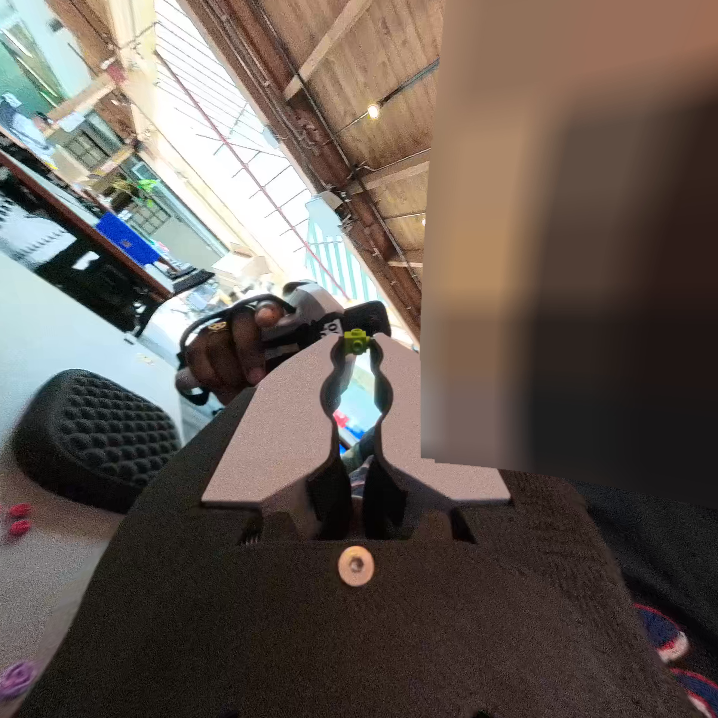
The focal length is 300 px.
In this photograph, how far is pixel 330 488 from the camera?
2.85 inches

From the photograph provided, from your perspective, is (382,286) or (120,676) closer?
(120,676)

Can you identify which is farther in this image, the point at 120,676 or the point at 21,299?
the point at 21,299

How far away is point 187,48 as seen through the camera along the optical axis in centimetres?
435.6

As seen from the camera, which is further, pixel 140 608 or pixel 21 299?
pixel 21 299

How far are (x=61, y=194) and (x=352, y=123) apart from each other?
298.1cm

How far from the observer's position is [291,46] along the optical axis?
126.71 inches

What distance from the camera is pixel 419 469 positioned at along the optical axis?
0.069 m

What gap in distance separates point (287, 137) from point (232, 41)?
0.944m

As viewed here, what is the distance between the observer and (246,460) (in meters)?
0.072

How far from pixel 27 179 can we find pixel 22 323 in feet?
4.632

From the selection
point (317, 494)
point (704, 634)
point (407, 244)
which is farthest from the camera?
point (407, 244)

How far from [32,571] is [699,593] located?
1.142 ft

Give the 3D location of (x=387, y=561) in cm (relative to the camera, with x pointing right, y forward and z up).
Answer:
(0.5, 5.0, -3.4)

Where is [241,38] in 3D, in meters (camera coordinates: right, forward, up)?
(-1.242, 3.181, 3.382)

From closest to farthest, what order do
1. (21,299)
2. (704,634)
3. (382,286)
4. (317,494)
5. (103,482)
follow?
(317,494), (704,634), (103,482), (21,299), (382,286)

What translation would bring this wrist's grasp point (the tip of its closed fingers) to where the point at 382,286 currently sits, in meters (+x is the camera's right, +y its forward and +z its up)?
(0.386, 4.819, 1.182)

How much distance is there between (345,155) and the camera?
3820 mm

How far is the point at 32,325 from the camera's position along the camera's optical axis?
1.141 ft

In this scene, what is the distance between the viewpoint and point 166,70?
16.318 ft

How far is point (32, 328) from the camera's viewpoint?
34.5 centimetres

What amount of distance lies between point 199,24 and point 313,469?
193.50 inches

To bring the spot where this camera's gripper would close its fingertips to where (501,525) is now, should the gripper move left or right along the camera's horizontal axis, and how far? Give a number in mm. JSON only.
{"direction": "right", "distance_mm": 28}

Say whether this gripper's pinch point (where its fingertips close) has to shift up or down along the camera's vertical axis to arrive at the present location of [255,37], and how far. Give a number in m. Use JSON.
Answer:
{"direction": "up", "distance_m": 3.495}

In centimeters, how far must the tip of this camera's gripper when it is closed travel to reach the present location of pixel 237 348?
9.9

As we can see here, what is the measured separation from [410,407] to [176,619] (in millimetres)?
64

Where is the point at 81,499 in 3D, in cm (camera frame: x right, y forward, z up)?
(-18.3, 19.8, -9.3)
